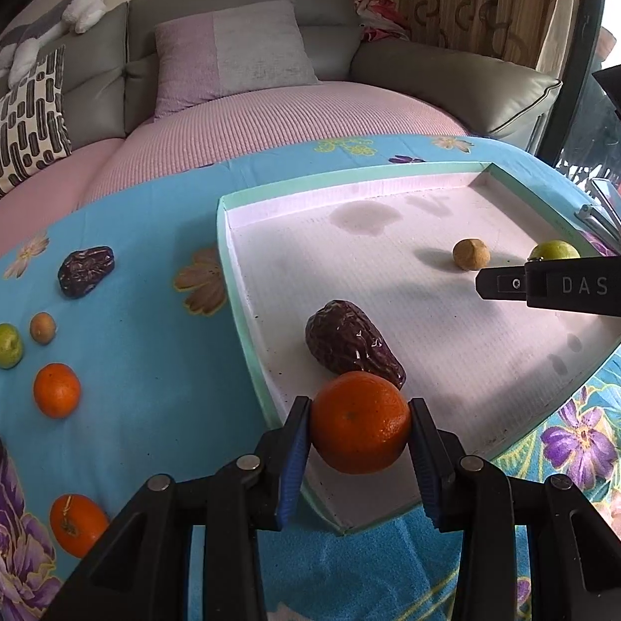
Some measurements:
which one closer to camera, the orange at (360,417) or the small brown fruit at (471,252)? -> The orange
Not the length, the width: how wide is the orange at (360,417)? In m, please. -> About 0.035 meters
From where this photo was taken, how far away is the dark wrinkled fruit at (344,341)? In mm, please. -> About 138 millimeters
